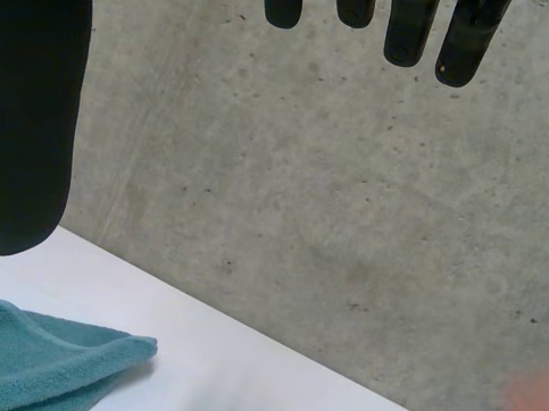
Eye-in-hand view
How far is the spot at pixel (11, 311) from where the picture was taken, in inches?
16.9 in
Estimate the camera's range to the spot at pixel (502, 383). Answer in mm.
670 mm
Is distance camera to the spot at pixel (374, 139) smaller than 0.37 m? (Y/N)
N
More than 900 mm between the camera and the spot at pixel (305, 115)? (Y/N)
N
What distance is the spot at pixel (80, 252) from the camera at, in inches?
27.2 in
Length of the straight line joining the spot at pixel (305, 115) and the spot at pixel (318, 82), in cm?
5.1 cm
